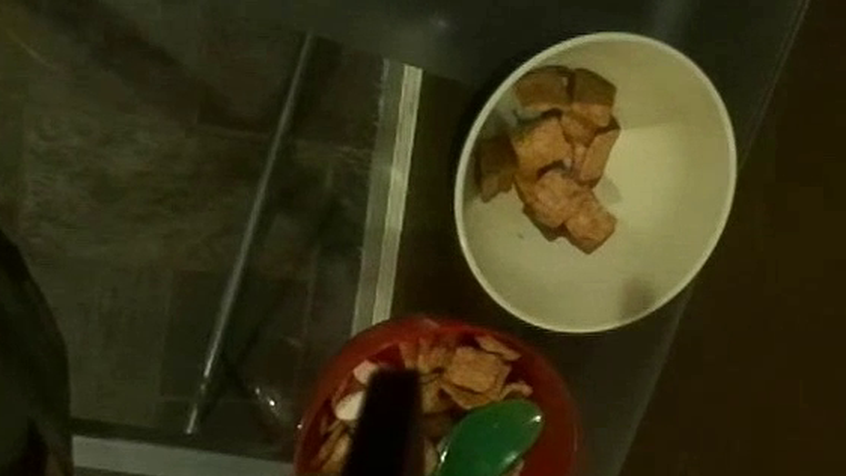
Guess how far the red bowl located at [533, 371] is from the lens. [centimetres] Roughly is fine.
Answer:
45 cm
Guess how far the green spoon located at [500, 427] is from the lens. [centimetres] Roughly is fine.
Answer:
46 cm
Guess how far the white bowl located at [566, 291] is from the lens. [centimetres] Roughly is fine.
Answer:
44 cm
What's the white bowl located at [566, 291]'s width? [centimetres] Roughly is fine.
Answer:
11 cm
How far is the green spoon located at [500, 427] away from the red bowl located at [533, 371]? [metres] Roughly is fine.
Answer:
0.03 m
